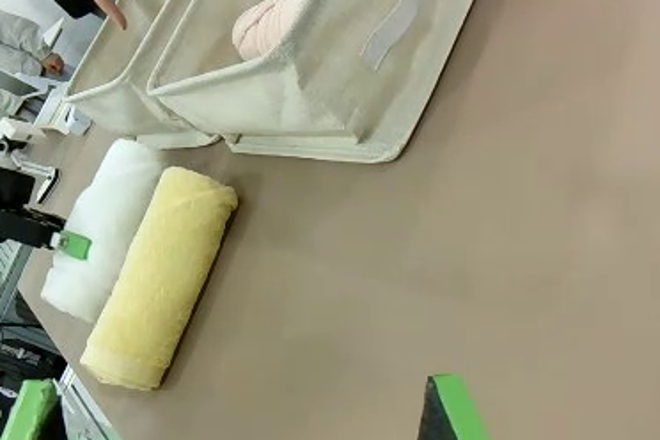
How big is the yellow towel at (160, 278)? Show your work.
Real size ≈ 20.5 cm
Endpoints: (115, 381), (206, 177)
Apparent size = √((206 - 115)² + (381 - 177)²) = 223 px
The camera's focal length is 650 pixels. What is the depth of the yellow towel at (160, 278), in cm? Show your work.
Distance from the camera = focal length · real size / apparent size = 650 · 20.5 / 223 = 59.8 cm
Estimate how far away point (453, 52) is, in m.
0.469
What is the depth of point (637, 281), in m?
0.282
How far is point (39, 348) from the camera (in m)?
2.208
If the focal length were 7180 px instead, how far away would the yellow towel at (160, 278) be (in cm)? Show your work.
Distance from the camera = focal length · real size / apparent size = 7180 · 20.5 / 223 = 660.0 cm
